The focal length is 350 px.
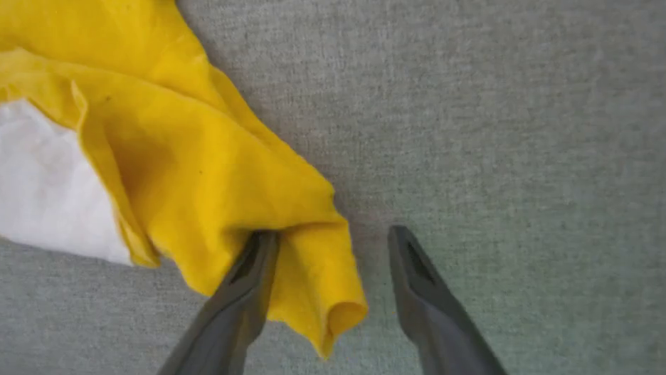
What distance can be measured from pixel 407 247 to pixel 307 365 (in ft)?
0.183

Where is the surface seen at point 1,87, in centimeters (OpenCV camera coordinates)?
(-9.6, -2.9, 9.8)

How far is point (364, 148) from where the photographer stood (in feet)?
0.339

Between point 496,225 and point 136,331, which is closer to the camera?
point 496,225

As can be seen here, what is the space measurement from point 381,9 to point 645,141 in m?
0.081

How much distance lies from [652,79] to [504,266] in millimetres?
64

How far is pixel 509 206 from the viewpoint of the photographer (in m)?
0.099

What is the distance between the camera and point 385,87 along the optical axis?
10.2 centimetres

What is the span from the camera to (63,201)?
10.0 centimetres

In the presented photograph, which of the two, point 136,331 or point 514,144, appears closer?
point 514,144

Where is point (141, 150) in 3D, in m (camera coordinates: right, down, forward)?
(-0.055, -0.011, 0.101)

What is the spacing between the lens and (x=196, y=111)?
0.098 meters

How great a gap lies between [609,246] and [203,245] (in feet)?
0.365

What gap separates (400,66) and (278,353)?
10.0 cm

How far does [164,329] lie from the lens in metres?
0.122

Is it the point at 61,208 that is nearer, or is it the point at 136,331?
the point at 61,208

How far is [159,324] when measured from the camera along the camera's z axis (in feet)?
0.400

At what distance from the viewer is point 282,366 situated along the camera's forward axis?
119 mm

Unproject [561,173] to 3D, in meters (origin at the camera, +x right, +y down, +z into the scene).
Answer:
(0.063, -0.004, 0.096)

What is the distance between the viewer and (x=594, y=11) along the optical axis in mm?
93

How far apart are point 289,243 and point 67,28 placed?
0.111 metres
